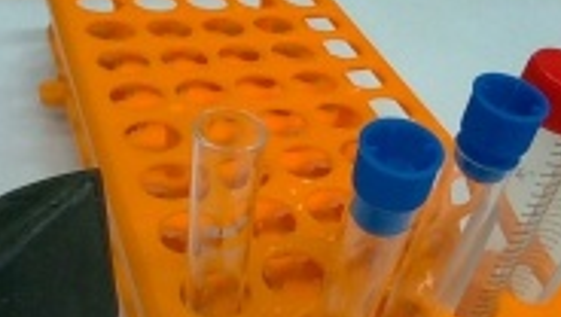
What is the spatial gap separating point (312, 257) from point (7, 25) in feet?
0.769

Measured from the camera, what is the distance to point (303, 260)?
0.190 m

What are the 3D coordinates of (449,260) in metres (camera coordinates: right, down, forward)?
(0.040, 0.024, 0.151)

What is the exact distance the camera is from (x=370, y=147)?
12.3 centimetres

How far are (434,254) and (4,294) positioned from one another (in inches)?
4.09

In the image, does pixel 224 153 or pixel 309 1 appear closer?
pixel 224 153

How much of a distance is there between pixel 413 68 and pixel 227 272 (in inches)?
9.72

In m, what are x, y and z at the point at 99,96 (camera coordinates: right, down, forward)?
(-0.060, -0.021, 0.236)

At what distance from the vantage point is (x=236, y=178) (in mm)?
139

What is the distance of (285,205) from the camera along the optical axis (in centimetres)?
20.4

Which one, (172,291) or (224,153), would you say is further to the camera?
(172,291)

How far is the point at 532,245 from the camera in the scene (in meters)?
0.172

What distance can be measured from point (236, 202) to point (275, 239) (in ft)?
0.170

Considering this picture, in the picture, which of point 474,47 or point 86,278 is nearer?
point 86,278

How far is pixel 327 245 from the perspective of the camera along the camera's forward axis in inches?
7.62

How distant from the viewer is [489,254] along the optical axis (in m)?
0.164

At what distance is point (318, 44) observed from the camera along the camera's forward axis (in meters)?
0.285
